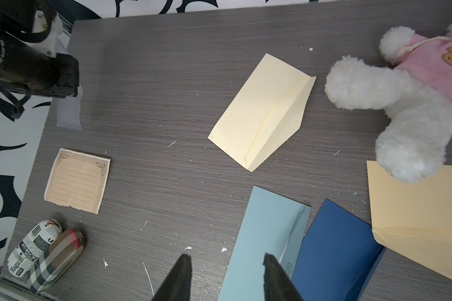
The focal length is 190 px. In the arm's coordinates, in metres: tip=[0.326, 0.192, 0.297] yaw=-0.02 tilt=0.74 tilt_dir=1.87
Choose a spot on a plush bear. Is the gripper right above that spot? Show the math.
Plush bear: pixel (411, 100)
Spot straight below the gripper: (273, 219)
Offset right in the picture ~ 0.206 m
Offset up in the picture ~ 0.162 m
Picture right, in the arm's axes = (cos(yaw), sin(yaw)) = (cos(-0.02), sin(-0.02)) = (1.000, -0.020)
Picture up, in the arm's axes = (-sin(yaw), cos(yaw)) = (0.020, 1.000)
Move = offset right * picture right + offset up * picture up = 0.206 * (1.000, -0.020) + 0.162 * (0.020, 1.000) = (0.209, 0.158) m
Goal = tip + move = (0.326, 0.192) + (0.209, 0.158) = (0.535, 0.350) m
Distance to move = sqrt(0.209**2 + 0.158**2) = 0.262 m
Lined up (within 0.02 m)? 0.262 >= 0.02, so no
